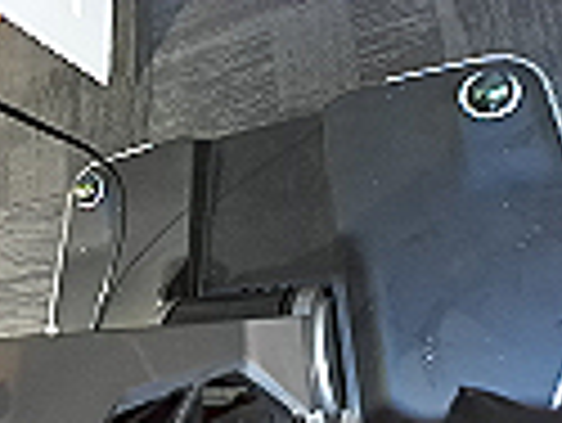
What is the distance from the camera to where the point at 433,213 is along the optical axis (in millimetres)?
412

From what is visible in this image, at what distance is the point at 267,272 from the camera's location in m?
0.479

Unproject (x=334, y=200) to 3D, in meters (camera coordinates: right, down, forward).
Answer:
(0.061, -0.013, 0.453)

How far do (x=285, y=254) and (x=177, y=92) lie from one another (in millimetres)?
439

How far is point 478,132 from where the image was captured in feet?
1.382

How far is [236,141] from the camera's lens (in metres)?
0.586

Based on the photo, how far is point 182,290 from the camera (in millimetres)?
479

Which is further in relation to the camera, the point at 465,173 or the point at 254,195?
the point at 254,195

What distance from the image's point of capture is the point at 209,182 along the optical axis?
1.835ft

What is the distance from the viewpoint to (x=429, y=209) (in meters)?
0.415

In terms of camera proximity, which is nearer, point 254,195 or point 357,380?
point 357,380

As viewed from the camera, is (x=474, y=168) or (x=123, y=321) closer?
(x=474, y=168)

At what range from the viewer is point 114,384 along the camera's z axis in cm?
14.7

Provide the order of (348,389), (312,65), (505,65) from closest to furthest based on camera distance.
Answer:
1. (348,389)
2. (505,65)
3. (312,65)

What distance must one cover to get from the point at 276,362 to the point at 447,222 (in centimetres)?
23.3

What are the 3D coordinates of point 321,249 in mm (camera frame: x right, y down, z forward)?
(47, 45, 468)

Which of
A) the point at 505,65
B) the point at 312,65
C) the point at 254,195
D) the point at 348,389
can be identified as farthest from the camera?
the point at 312,65

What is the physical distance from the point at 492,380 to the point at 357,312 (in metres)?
0.127

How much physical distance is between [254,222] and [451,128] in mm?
256

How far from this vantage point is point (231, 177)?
1.835 ft

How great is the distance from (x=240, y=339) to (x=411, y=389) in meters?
0.205

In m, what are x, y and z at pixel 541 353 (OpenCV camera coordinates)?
(0.222, 0.121, 0.344)

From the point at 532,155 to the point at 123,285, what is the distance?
0.498 m
